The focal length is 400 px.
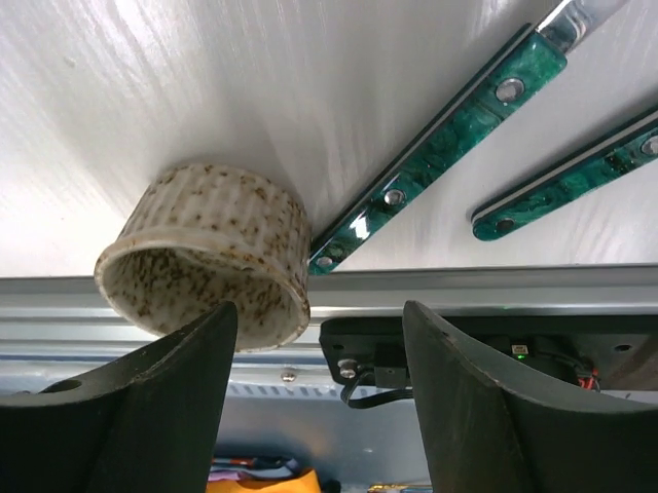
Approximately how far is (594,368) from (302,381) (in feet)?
0.57

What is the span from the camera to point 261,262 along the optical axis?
0.12m

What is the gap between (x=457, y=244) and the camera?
0.527 ft

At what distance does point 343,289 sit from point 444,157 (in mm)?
93

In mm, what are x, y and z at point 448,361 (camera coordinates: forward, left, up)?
(93, -28, -26)

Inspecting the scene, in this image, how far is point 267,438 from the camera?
1.309 feet

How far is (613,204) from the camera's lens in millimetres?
137

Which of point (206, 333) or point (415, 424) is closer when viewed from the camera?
point (206, 333)

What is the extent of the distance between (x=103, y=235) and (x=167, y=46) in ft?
0.33

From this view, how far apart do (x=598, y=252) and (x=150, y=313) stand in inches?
6.91

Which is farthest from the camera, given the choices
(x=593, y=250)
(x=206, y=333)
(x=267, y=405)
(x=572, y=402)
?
(x=267, y=405)

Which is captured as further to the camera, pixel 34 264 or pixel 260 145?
pixel 34 264

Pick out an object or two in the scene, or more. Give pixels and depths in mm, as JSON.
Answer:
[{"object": "cup", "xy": [215, 247], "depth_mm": 111}]

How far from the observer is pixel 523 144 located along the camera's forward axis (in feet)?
0.40

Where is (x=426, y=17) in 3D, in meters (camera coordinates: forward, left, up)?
(0.096, -0.023, 0.056)

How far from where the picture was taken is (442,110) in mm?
113

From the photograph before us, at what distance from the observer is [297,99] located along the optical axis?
0.380 ft

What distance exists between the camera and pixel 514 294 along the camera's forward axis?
18.3 centimetres
